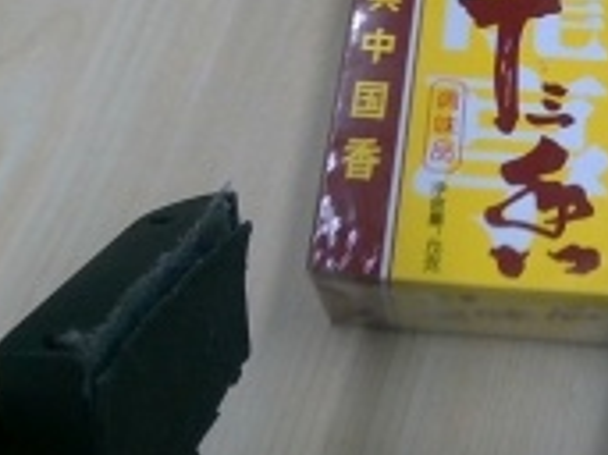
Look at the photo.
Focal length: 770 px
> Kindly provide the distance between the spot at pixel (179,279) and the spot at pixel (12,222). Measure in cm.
around 8.1cm
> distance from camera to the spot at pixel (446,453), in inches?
around 4.9in
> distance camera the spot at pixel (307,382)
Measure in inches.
around 5.2in
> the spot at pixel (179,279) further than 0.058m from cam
yes
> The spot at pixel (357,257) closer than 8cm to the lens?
no
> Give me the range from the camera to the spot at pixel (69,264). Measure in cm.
around 14.9cm
